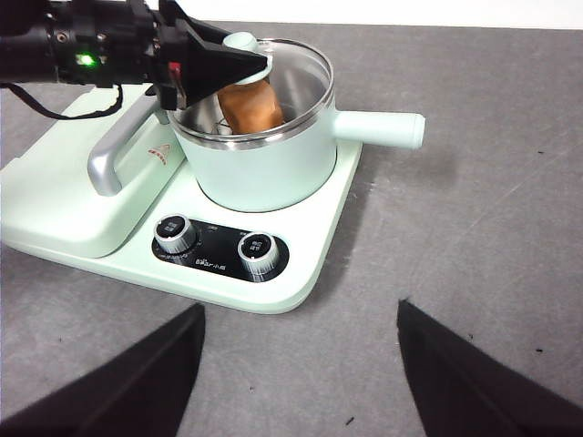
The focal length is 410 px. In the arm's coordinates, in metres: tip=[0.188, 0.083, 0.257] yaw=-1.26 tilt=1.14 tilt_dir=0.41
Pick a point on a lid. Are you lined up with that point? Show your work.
Lid: pixel (291, 78)
Spot straight below the gripper: below the picture
Gap right in the picture ≈ -0.028 m
Gap up in the picture ≈ 0.325 m
Picture right, in the arm's axes = (cos(yaw), sin(yaw)) = (cos(-1.26), sin(-1.26)) = (0.306, -0.952)
Picture up, in the arm's axes = (-sin(yaw), cos(yaw)) = (0.952, 0.306)
Move = gap right × picture right + gap up × picture up = -0.028 × (0.306, -0.952) + 0.325 × (0.952, 0.306) = (0.301, 0.126) m
Goal = tip + move = (0.188, 0.083) + (0.301, 0.126) = (0.489, 0.209) m
Length of the move = √(0.301² + 0.126²) = 0.326 m
Lined up (within 0.02 m)? 0.326 ≥ 0.02, so no
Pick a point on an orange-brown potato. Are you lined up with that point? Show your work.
Orange-brown potato: pixel (250, 106)
Spot straight below the gripper: below the picture
Gap right in the picture ≈ -0.062 m
Gap up in the picture ≈ 0.268 m
Picture right, in the arm's axes = (cos(yaw), sin(yaw)) = (cos(-1.26), sin(-1.26)) = (0.306, -0.952)
Picture up, in the arm's axes = (-sin(yaw), cos(yaw)) = (0.952, 0.306)
Move = gap right × picture right + gap up × picture up = -0.062 × (0.306, -0.952) + 0.268 × (0.952, 0.306) = (0.236, 0.141) m
Goal = tip + move = (0.188, 0.083) + (0.236, 0.141) = (0.424, 0.224) m
Length of the move = √(0.236² + 0.141²) = 0.275 m
Lined up (within 0.02 m)? 0.275 ≥ 0.02, so no
